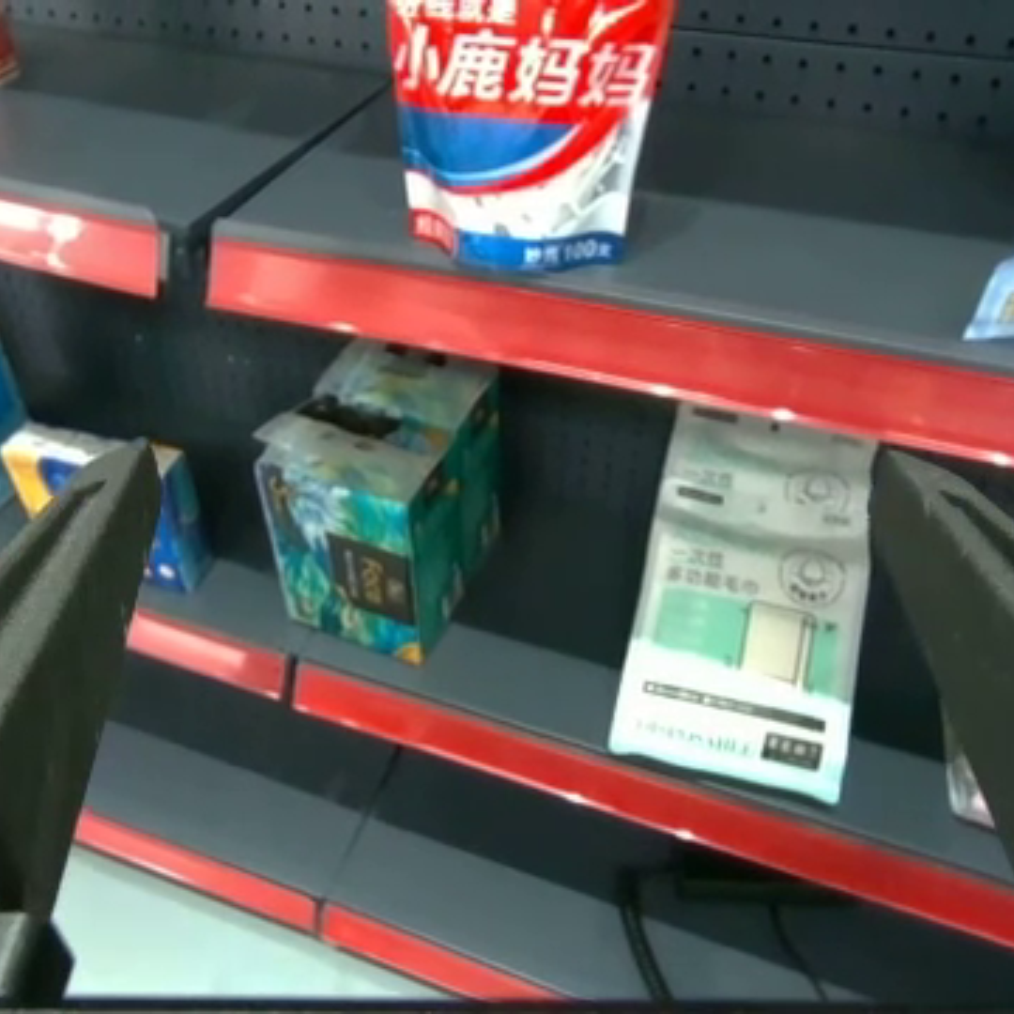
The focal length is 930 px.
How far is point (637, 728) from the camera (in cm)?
69.3
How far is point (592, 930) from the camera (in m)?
0.949
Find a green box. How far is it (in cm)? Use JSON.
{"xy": [373, 485], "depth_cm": 65.7}
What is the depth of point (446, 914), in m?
0.952
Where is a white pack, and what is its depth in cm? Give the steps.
Position in the image: (750, 576)
Endpoints: (644, 579), (862, 625)
Size in pixels = √((862 − 644)² + (625 − 579)²) = 223 px
True size ≈ 16.6 cm
Depth = focal length × true size ÷ size in pixels = 930 × 16.6 ÷ 223 = 69.2 cm
